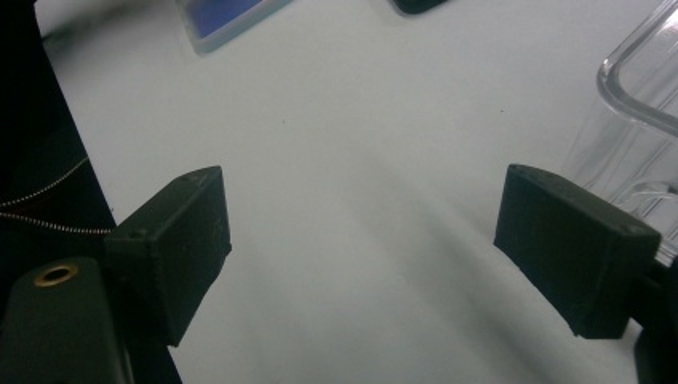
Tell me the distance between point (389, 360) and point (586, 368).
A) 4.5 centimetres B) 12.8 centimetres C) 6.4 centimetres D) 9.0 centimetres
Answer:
C) 6.4 centimetres
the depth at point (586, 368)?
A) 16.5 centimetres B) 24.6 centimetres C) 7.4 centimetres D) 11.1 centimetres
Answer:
D) 11.1 centimetres
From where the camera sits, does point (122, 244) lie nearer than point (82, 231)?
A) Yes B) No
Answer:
A) Yes
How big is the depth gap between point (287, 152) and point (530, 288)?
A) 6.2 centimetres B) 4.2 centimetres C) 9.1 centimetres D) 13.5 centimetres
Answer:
A) 6.2 centimetres
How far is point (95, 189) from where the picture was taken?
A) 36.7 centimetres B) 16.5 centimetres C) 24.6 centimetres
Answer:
C) 24.6 centimetres
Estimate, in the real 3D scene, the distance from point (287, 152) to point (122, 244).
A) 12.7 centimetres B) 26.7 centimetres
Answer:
A) 12.7 centimetres
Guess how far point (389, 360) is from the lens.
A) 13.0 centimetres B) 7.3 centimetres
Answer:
A) 13.0 centimetres
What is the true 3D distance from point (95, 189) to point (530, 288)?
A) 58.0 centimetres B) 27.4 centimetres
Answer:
B) 27.4 centimetres
